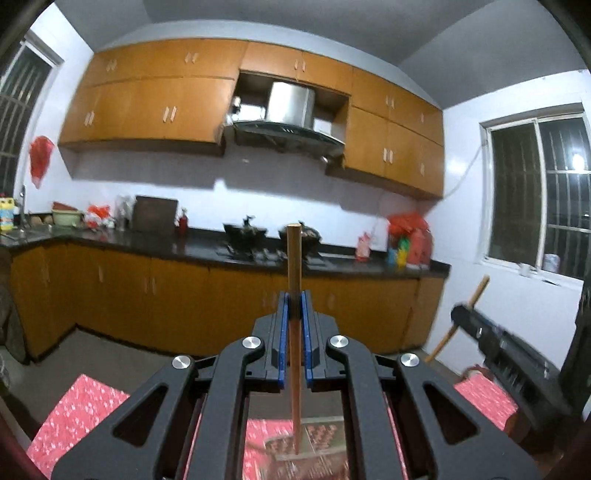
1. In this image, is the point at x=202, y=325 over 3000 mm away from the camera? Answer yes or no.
no
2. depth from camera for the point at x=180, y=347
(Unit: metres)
The camera is 1.251 m from the point at x=180, y=347.
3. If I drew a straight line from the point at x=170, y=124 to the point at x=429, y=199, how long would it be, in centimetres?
235.9 cm
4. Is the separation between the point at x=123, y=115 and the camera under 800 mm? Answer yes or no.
no
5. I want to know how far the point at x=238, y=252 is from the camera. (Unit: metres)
1.463 m or so.
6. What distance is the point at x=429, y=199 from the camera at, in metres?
It's roughly 1.994 m from the lens.
